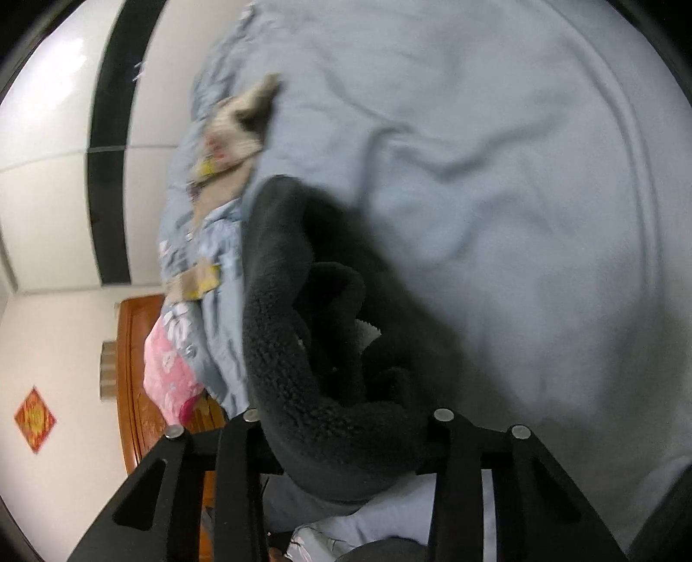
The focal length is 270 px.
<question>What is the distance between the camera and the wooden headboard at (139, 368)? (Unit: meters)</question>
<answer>Roughly 1.105 m.</answer>
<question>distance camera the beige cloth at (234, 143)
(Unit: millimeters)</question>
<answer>302 mm from the camera.</answer>
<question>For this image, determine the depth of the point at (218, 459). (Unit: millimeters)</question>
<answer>It's about 57 mm away.</answer>
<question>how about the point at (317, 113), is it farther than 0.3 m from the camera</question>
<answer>nope</answer>
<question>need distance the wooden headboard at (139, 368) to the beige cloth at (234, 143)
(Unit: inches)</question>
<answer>approx 55.2 in</answer>
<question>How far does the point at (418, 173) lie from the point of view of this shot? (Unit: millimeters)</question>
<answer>I'd say 122 mm.</answer>
